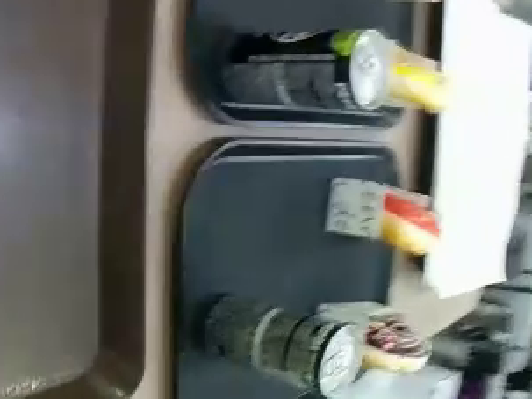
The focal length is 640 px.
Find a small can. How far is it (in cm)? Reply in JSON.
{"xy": [332, 69], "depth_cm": 37.8}
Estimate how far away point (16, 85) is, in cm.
31.2
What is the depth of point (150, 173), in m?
0.411
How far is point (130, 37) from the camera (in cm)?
35.1
